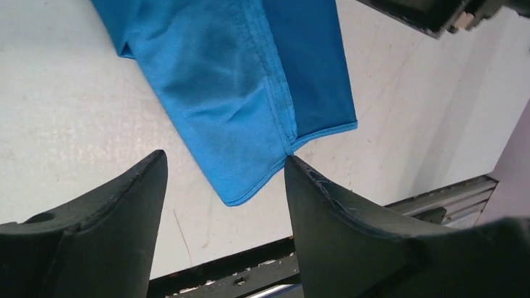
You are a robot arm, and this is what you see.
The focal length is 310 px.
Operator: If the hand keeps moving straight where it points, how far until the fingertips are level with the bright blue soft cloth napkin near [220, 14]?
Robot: 11.2cm.
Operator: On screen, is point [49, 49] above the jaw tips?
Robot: Yes.
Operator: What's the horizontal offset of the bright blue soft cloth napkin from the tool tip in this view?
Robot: 0.3cm to the left.
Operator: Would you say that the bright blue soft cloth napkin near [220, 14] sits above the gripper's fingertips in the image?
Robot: Yes.
